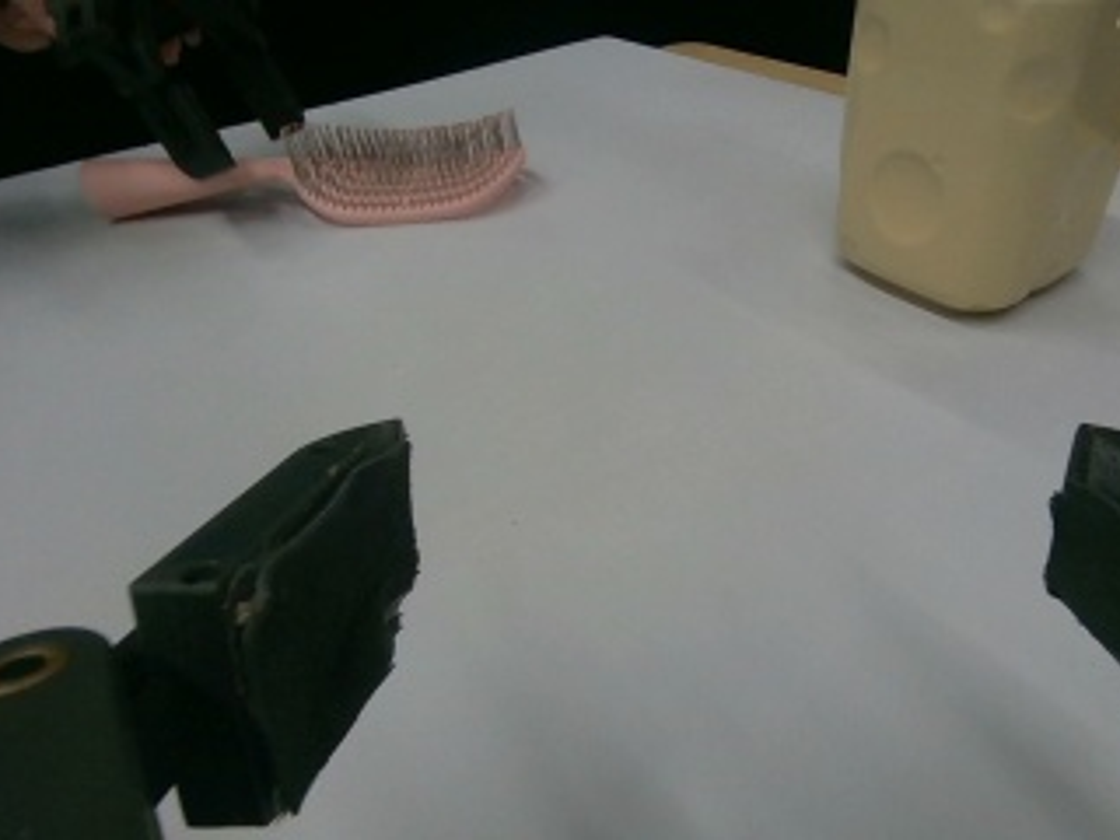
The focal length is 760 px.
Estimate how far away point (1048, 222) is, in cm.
25.9
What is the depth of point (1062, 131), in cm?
23.6
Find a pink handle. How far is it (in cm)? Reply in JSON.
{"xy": [131, 187], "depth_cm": 39.7}
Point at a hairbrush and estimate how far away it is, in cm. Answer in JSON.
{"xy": [372, 176], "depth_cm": 39.3}
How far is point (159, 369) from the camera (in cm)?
29.1
